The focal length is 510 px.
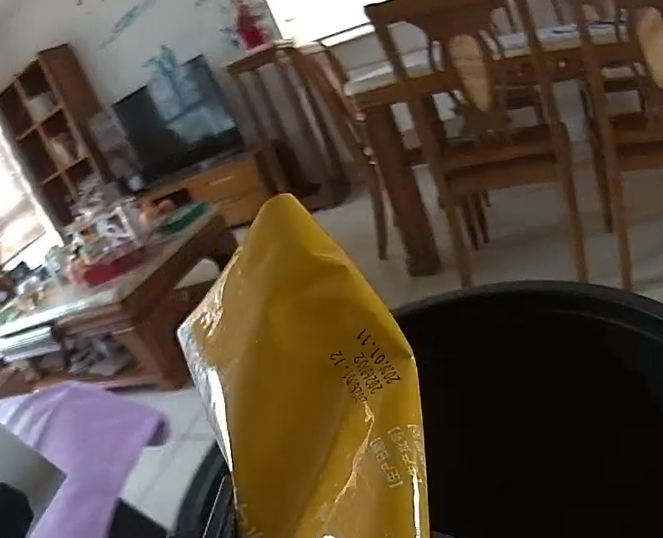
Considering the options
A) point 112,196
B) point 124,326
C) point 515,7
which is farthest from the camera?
point 112,196

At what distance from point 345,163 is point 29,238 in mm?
2710

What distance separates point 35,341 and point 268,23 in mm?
2430

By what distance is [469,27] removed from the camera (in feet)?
4.11

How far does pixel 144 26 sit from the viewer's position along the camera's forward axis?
3.49 m

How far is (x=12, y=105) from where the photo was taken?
12.397 ft

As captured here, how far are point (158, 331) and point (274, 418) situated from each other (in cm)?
188.3

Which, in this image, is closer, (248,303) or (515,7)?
(248,303)

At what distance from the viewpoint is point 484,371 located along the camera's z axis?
0.30 meters

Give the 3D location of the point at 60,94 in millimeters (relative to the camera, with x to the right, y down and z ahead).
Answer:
(-2096, -1503, 3584)

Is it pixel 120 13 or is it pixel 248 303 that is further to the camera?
pixel 120 13

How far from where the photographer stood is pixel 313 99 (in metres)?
3.23

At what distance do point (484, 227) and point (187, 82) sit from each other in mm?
2326

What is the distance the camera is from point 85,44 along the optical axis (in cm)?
367.7

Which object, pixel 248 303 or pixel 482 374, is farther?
pixel 482 374

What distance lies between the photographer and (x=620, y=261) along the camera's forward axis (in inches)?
57.52

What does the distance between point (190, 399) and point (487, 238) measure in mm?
1340

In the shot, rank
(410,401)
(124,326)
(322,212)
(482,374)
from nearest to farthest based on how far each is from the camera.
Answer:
(410,401) < (482,374) < (124,326) < (322,212)

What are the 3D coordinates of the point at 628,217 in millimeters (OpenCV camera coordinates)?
(1209, -265, 1874)

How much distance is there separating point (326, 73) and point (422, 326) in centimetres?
199.1

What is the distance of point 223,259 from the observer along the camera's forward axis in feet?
7.65

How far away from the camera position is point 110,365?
2.06m

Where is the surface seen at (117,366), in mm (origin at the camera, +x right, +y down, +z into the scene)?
(-910, 392, 2037)
